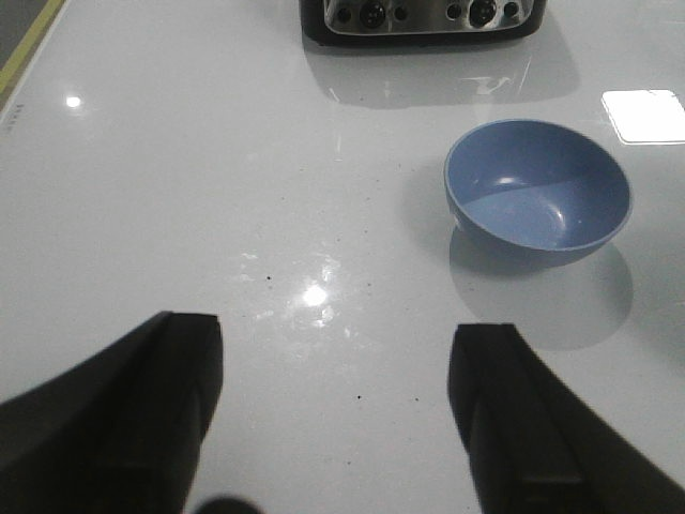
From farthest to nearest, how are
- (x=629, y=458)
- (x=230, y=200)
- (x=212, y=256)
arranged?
(x=230, y=200) > (x=212, y=256) > (x=629, y=458)

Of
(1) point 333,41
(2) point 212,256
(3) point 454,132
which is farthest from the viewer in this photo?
(1) point 333,41

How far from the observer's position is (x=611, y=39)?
59.6cm

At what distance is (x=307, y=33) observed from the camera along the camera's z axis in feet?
1.915

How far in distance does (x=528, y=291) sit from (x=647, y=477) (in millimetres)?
341

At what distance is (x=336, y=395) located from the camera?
34.9 centimetres

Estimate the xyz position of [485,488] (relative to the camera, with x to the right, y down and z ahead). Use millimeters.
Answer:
(23, 42, 87)

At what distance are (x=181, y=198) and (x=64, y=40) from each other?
0.312m

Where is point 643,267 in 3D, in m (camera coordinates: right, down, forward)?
(0.232, 0.026, 0.408)

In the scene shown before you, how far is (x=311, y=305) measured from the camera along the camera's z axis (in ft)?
1.284

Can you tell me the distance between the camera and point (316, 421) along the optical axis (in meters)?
0.339

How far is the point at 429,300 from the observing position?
39.2 centimetres

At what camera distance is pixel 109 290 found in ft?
1.323

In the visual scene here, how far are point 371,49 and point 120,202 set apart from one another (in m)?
0.319

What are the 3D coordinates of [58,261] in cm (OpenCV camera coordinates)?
(-22.7, 2.3, 42.1)

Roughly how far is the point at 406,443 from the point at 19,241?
346 millimetres

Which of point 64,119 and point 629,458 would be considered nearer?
point 629,458

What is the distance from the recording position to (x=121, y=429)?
0.260ft

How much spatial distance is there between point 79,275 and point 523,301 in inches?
13.43

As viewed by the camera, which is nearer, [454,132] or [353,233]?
[353,233]

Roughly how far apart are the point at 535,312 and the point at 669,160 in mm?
218

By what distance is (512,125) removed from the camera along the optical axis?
0.435m

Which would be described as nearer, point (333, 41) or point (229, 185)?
point (229, 185)
